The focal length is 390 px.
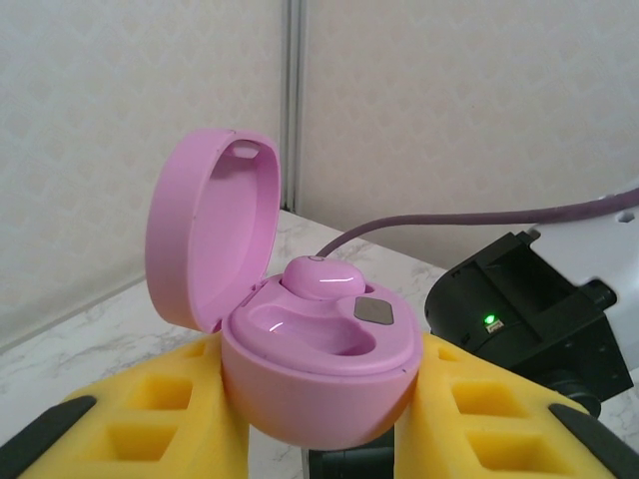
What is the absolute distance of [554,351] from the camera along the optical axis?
154 millimetres

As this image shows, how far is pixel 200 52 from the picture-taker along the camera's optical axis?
2.039 ft

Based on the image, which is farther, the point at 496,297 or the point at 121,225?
the point at 121,225

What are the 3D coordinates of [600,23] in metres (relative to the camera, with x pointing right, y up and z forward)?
(0.387, 0.294, 0.529)

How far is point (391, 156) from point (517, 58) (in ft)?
0.879

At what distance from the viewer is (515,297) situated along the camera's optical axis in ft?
0.576

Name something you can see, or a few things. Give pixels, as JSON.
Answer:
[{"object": "pink charging case", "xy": [319, 383]}]

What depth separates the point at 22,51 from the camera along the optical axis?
0.424 m

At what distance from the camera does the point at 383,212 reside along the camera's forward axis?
0.842 metres

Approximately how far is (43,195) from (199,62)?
308 mm

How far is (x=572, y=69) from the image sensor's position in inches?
22.22

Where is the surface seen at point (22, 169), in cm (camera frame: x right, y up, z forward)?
(-35.2, 8.4, 46.4)

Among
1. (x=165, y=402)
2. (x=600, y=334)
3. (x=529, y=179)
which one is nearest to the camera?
(x=165, y=402)

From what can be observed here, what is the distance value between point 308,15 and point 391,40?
18.7 cm

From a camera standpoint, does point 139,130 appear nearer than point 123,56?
No

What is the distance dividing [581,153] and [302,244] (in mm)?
493

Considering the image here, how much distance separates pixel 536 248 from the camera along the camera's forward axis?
0.184 meters

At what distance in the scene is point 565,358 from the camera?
157mm
